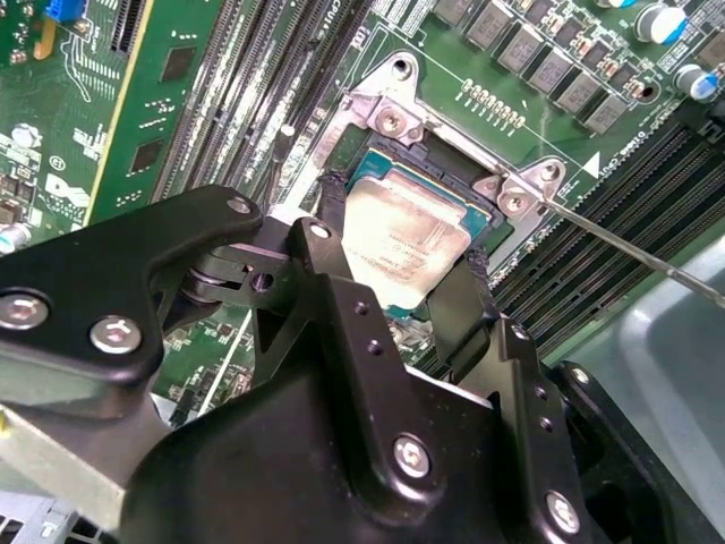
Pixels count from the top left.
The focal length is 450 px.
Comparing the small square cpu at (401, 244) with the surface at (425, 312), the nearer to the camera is the small square cpu at (401, 244).
